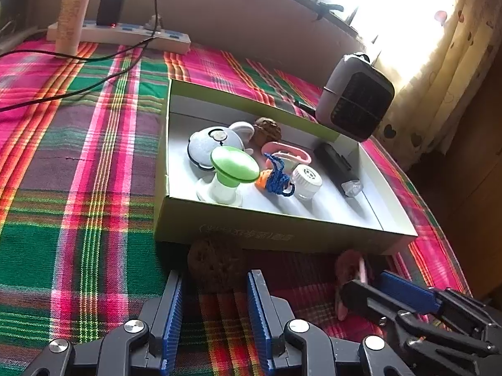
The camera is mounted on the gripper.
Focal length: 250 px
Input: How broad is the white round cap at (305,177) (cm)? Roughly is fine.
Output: About 3 centimeters
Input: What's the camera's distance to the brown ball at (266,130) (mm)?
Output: About 221 millimeters
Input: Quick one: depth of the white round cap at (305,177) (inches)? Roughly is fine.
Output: About 8 inches
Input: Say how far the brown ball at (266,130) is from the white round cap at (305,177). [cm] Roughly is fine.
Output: About 6 centimeters
